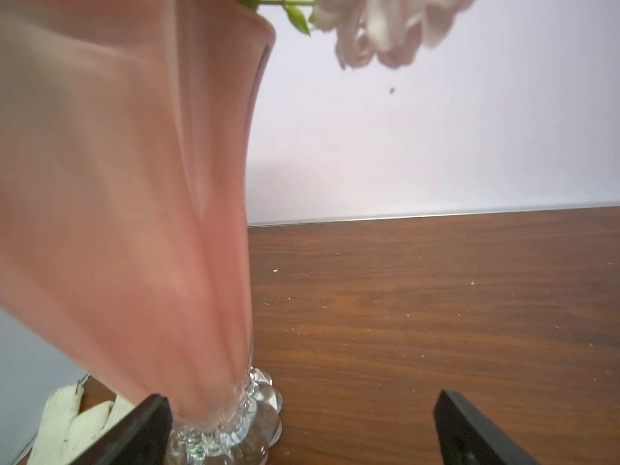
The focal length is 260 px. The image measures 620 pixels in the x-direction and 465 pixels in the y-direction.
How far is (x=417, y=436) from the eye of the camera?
178 mm

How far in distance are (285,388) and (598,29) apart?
533 millimetres

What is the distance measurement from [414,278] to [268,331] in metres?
0.185

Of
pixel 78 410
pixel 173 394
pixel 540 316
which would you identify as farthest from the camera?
pixel 540 316

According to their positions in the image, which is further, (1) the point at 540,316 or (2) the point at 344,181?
(2) the point at 344,181

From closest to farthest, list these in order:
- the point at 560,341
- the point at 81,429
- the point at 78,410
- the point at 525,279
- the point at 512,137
the point at 81,429, the point at 78,410, the point at 560,341, the point at 525,279, the point at 512,137

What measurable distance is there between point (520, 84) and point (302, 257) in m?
0.371

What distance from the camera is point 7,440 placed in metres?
0.179

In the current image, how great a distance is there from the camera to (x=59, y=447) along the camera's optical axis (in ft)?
0.562

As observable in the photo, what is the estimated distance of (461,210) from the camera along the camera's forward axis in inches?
18.64

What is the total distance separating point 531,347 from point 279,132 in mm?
408

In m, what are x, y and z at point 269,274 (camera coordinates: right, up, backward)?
(-0.058, -0.057, -0.355)

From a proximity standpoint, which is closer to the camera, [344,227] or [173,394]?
[173,394]

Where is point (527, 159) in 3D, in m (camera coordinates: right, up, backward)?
(0.329, 0.103, -0.435)

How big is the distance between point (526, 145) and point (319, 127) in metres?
0.309

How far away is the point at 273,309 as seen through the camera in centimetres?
29.5

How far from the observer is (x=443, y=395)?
0.085m

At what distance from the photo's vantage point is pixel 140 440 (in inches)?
2.41

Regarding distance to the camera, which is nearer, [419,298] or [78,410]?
[78,410]

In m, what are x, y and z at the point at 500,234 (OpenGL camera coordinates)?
(0.267, -0.005, -0.394)

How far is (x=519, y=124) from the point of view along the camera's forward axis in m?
0.416

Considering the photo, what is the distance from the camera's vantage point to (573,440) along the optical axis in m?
0.172

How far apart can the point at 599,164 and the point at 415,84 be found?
29.4 centimetres
